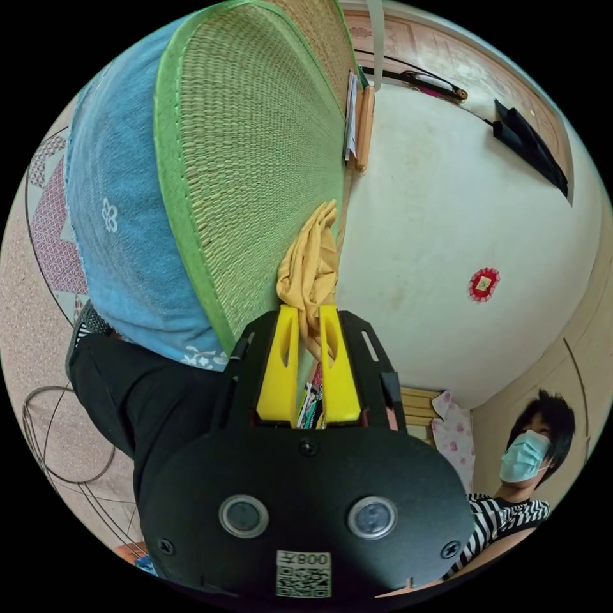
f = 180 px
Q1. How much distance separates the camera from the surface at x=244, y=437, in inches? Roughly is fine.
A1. About 2 in from the camera.

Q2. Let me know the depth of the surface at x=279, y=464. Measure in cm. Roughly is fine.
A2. I'd say 4 cm.

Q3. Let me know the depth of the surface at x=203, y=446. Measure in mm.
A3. The surface at x=203, y=446 sits about 43 mm away.

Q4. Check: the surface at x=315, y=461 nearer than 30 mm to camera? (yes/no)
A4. no

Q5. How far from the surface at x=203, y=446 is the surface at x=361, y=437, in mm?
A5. 52 mm or so.

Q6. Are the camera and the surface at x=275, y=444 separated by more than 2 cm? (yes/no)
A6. yes

